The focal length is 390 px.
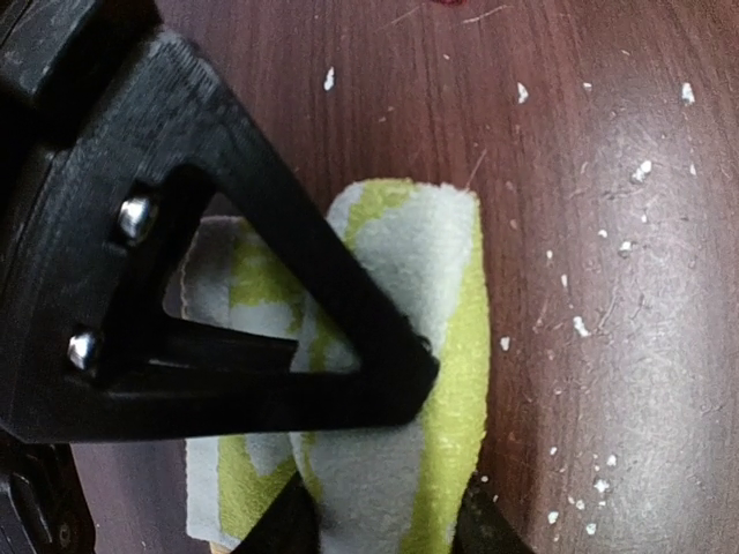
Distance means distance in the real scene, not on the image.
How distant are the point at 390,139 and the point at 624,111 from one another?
0.233ft

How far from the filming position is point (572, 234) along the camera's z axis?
9.5cm

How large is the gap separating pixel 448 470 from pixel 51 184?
0.086 m

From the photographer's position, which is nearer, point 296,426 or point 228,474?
point 296,426

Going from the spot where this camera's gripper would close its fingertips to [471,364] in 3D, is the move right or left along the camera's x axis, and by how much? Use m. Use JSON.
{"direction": "right", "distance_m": 0.019}

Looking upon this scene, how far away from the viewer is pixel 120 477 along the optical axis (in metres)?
0.159

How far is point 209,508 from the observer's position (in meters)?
0.109

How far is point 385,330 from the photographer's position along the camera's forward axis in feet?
0.234

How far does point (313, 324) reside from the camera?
9.1 centimetres

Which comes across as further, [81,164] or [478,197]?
[478,197]

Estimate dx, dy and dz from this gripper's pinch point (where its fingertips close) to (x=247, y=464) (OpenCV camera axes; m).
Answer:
(-0.041, 0.000, 0.012)

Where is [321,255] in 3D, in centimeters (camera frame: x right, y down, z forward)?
(-0.9, -0.5, 6.0)

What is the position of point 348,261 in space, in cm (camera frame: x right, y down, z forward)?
(-0.5, -0.4, 6.3)

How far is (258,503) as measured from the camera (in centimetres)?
10.3

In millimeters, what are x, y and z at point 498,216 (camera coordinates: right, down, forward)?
(32, -20, 101)

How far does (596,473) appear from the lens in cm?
9.0

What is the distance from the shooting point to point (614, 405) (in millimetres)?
89

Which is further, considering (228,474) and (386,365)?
(228,474)

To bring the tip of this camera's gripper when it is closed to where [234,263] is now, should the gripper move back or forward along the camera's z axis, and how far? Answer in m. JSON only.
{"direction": "forward", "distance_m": 0.018}

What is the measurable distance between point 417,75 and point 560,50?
4.6 cm

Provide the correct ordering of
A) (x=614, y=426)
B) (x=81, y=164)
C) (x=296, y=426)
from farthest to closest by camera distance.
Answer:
1. (x=614, y=426)
2. (x=296, y=426)
3. (x=81, y=164)

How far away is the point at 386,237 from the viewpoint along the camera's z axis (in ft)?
0.285

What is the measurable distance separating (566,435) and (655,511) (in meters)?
0.041

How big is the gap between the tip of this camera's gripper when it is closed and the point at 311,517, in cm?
2.5

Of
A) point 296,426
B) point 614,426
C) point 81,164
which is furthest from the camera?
point 614,426

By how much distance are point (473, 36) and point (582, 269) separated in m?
0.079

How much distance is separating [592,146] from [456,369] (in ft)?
0.237
